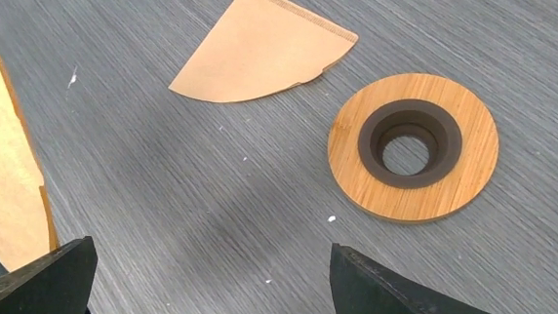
How far off is the round wooden collar from whoever took this picture in cm? No need to be exact.
Roughly 27 cm
How wide must the gripper open to fit around the round wooden collar in cm? No need to be exact.
Roughly 10 cm
